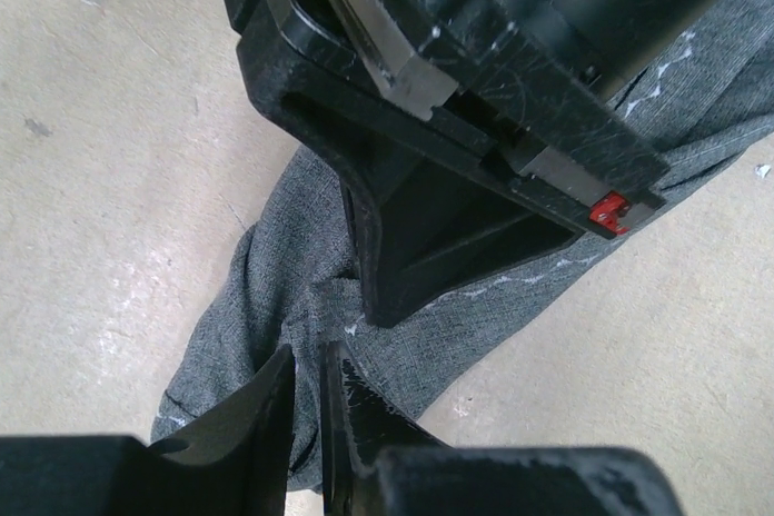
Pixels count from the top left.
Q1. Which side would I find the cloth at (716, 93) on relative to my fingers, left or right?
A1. right

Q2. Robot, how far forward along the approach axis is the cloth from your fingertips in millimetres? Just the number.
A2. 87

